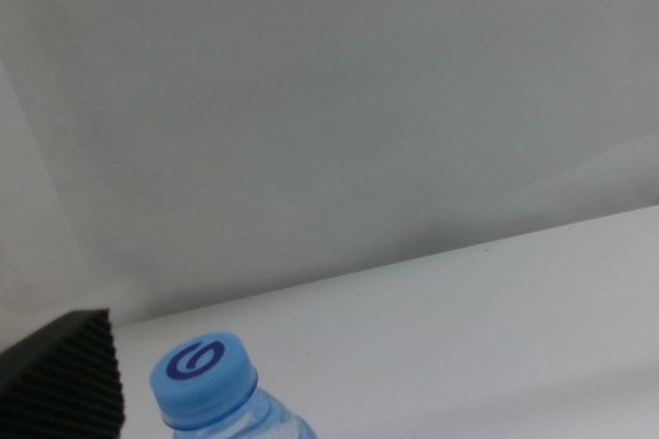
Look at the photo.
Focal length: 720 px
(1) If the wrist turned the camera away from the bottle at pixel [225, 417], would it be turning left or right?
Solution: Right
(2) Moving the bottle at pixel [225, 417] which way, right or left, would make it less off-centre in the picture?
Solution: Right
